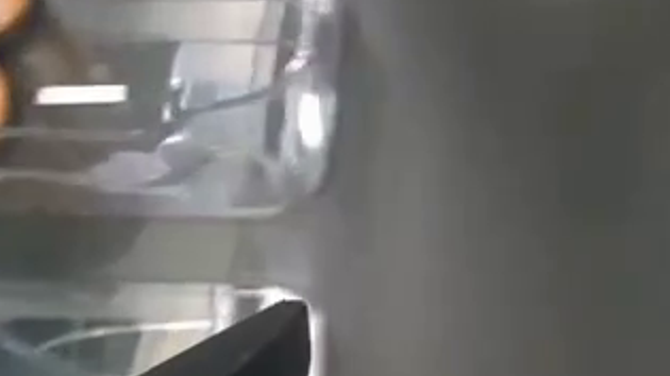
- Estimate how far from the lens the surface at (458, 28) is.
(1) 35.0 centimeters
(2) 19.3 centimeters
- (1)
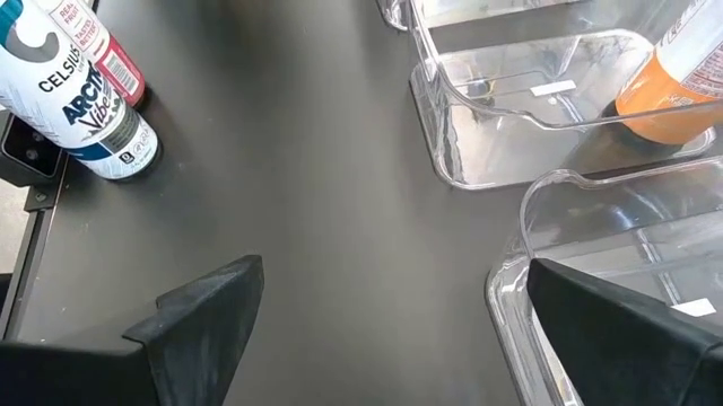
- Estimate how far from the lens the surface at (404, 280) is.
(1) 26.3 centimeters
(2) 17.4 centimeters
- (1)
